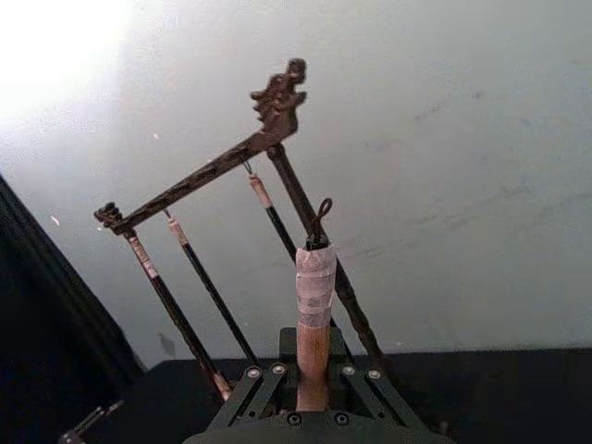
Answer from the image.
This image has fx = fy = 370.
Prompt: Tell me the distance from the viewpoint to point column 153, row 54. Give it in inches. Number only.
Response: 20.0

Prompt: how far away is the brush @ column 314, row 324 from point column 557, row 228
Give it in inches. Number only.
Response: 12.9

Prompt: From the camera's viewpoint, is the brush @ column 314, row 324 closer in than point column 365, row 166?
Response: Yes

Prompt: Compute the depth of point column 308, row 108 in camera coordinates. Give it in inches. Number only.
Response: 16.7

